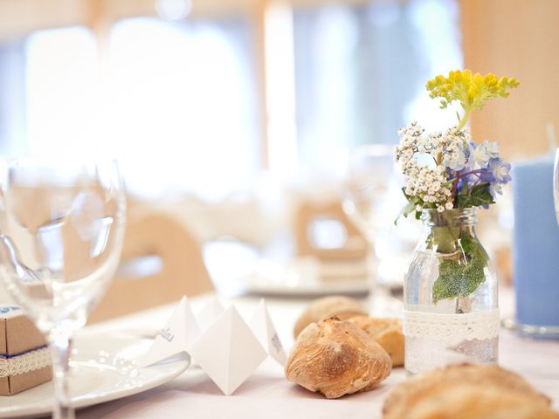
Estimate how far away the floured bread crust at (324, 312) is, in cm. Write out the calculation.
Endpoints: (292, 330), (364, 307)
True size ≈ 8.5 cm
Apparent size = √((364 − 292)² + (330 − 307)²) = 76 px
Focal length ≈ 740 px
Distance from the camera = focal length × true size ÷ apparent size = 740 × 8.5 ÷ 76 = 82.8 cm
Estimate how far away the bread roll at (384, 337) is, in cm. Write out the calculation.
Endpoints: (355, 316), (403, 366)
True size ≈ 6.9 cm
Apparent size = √((403 − 355)² + (366 − 316)²) = 69 px
Distance from the camera = focal length × true size ÷ apparent size = 740 × 6.9 ÷ 69 = 74.0 cm
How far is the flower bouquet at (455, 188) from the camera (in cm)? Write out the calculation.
Endpoints: (459, 69), (437, 305)
True size ≈ 20.5 cm
Apparent size = √((459 − 437)² + (305 − 69)²) = 237 px
Distance from the camera = focal length × true size ÷ apparent size = 740 × 20.5 ÷ 237 = 64.0 cm
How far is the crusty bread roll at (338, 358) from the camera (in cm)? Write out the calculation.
Endpoints: (285, 364), (391, 364)
True size ≈ 9.0 cm
Apparent size = 391 − 285 = 106 px
Distance from the camera = focal length × true size ÷ apparent size = 740 × 9.0 ÷ 106 = 62.8 cm
